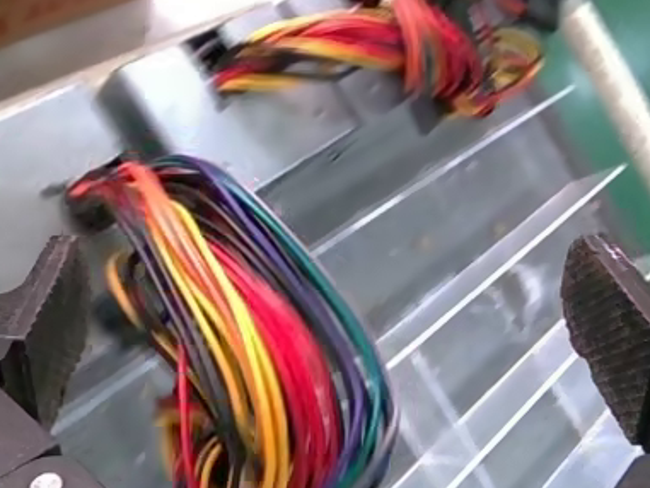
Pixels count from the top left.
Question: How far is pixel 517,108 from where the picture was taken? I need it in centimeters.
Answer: 56.9 cm.

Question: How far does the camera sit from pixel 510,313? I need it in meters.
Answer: 0.520 m.

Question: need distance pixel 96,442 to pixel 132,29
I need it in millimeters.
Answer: 310 mm.

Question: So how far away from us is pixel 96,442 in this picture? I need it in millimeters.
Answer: 371 mm.

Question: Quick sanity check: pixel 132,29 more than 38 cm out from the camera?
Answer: Yep.

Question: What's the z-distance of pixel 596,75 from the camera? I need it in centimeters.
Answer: 54.2 cm.

